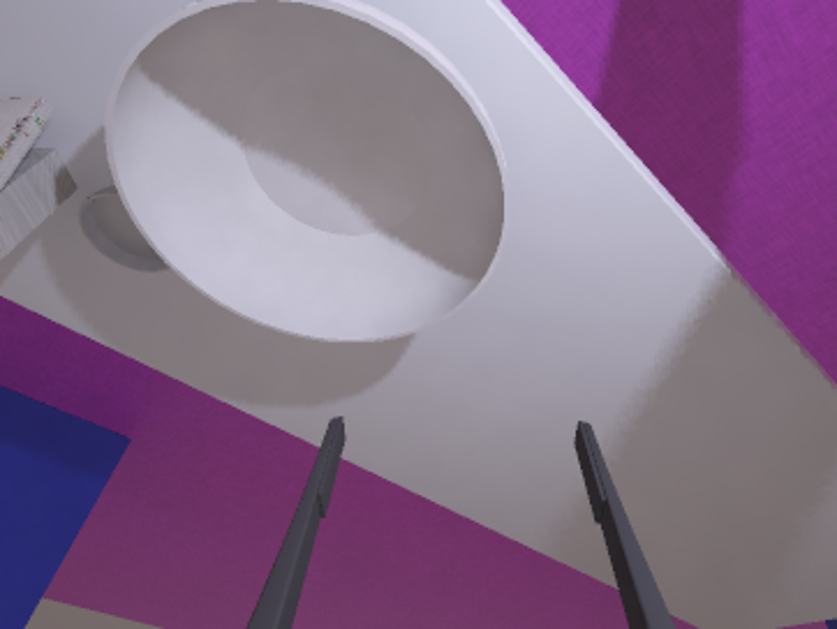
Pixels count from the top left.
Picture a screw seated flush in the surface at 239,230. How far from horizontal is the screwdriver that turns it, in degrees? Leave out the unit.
50
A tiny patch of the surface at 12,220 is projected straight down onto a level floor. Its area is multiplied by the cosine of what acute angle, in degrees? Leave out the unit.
90
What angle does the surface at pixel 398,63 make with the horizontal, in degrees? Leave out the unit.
35
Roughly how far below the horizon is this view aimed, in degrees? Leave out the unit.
44
